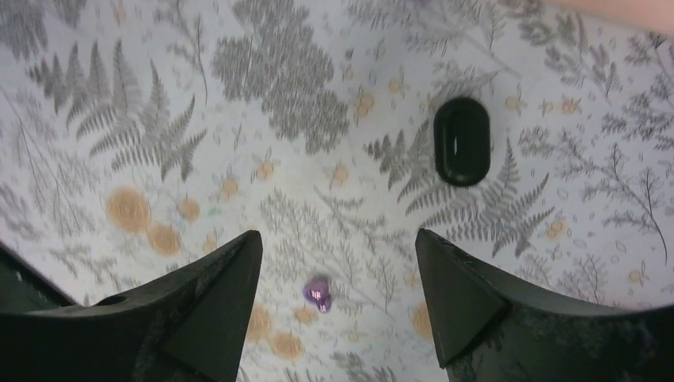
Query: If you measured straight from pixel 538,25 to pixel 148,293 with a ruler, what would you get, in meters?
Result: 0.287
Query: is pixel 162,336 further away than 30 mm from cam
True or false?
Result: true
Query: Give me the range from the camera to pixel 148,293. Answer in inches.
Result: 3.2
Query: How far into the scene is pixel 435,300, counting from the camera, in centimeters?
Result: 12.0
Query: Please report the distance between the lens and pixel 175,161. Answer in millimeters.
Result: 289
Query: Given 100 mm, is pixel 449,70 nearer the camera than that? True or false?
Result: false
